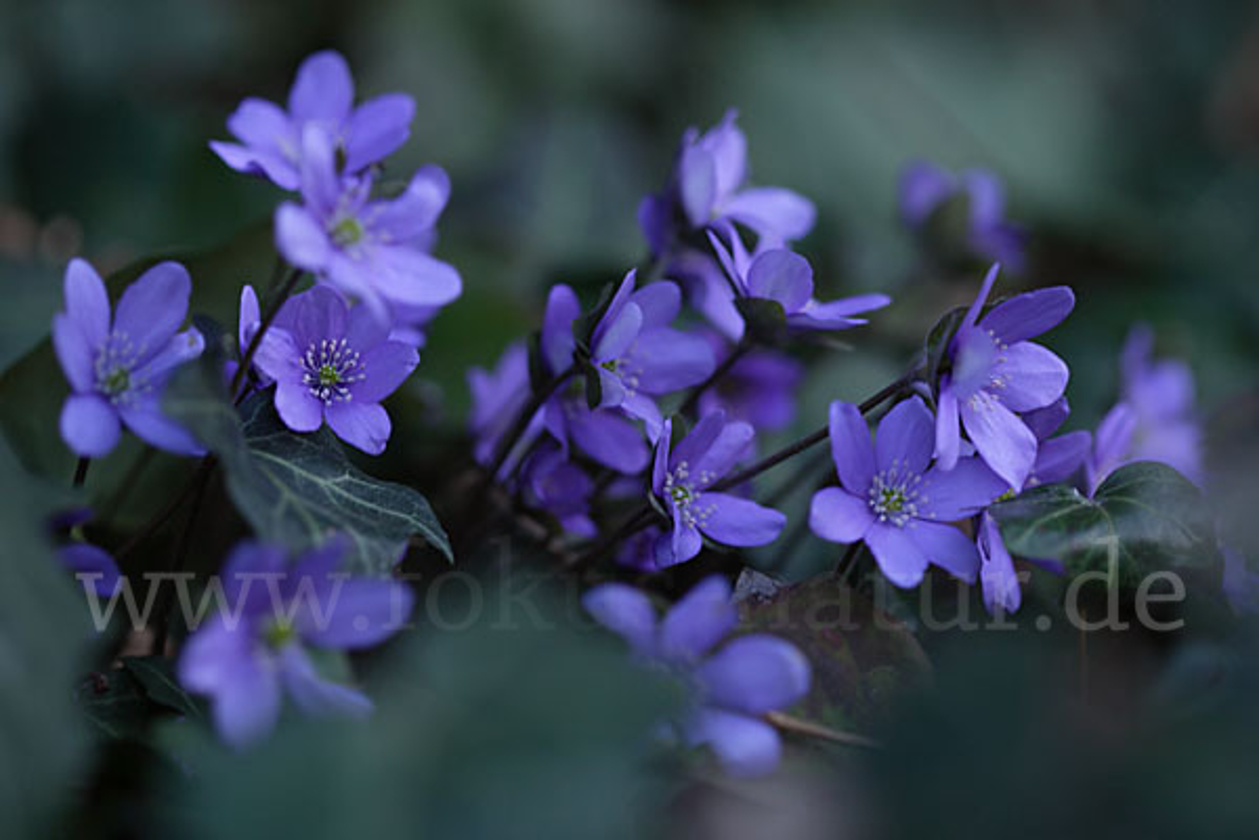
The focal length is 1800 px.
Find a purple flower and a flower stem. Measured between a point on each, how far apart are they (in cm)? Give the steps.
Purple flower: at (284, 637), depth: about 23.3 cm
Flower stem: at (263, 332), depth: about 26.0 cm
Gap across the image: about 4.1 cm
Depth gap = 26.0 - 23.3 = 2.7 cm
Total distance = sqrt(gap across the image^2 + depth gap^2) = sqrt(4.1^2 + 2.7^2) = 4.9 cm
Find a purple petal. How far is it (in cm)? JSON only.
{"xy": [355, 612], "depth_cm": 23.2}
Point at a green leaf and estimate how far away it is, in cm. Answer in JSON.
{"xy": [299, 477], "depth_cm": 25.9}
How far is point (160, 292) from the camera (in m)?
0.26
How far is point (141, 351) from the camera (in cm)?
26.1
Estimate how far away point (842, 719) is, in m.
0.26
